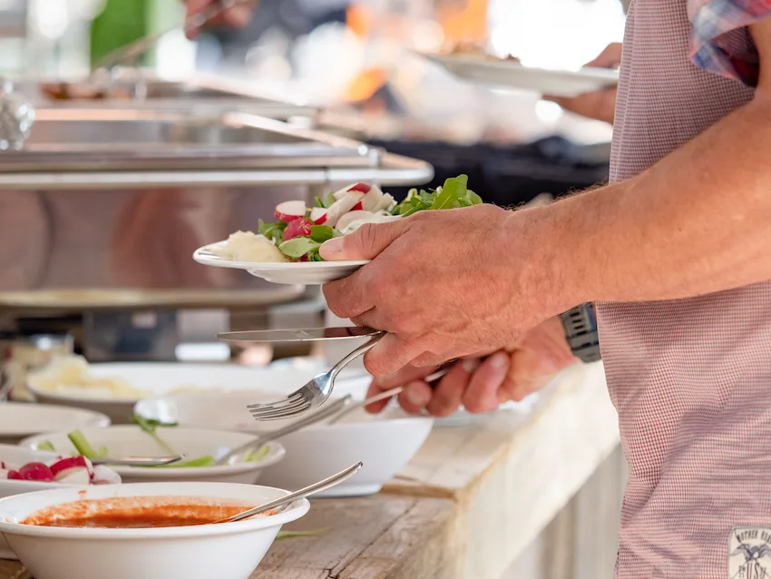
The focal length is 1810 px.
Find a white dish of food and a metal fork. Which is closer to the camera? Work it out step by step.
White dish of food: at (152, 381), depth: about 179.1 cm
Metal fork: at (310, 390), depth: about 130.9 cm
Depths: 130.9 < 179.1
Answer: metal fork
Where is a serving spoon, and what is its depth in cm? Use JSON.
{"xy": [296, 495], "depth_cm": 125.9}
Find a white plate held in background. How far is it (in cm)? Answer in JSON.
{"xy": [524, 74], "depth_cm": 179.7}
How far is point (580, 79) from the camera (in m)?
1.701
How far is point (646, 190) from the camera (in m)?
1.196
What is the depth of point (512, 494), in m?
1.684
